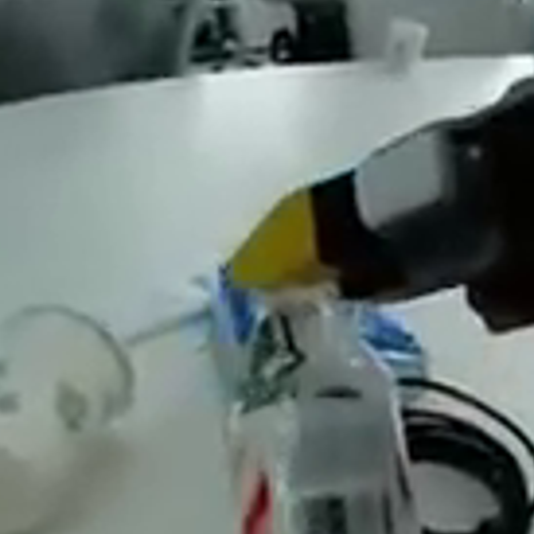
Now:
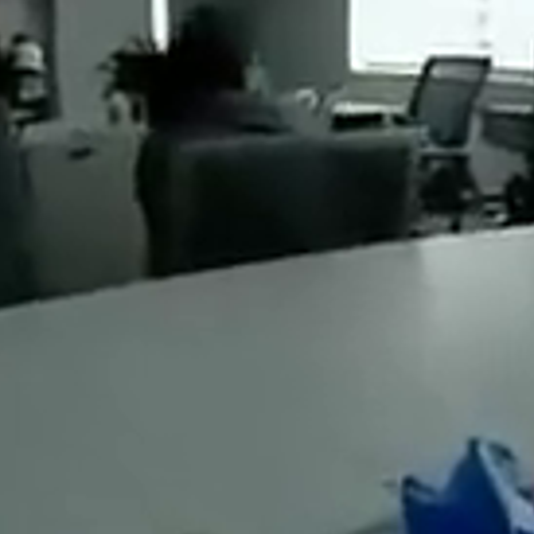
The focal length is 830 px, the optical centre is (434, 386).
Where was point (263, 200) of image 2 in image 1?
[44, 41]
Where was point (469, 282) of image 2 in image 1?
[251, 112]
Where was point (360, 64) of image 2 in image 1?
out of view
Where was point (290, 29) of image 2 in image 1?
out of view
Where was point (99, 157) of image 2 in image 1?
out of view
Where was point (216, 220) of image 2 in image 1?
out of view
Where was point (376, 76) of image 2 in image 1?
out of view
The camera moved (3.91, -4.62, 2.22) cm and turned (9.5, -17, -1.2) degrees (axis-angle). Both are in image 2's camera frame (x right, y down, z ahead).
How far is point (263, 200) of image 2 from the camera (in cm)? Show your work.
Match in image 1: (44, 41)
Lens distortion: too large to triangulate
Depth ≈ 126.2 cm
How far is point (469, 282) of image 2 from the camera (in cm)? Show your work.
Match in image 1: (251, 112)
Lens distortion: too large to triangulate
Depth ≈ 99.5 cm
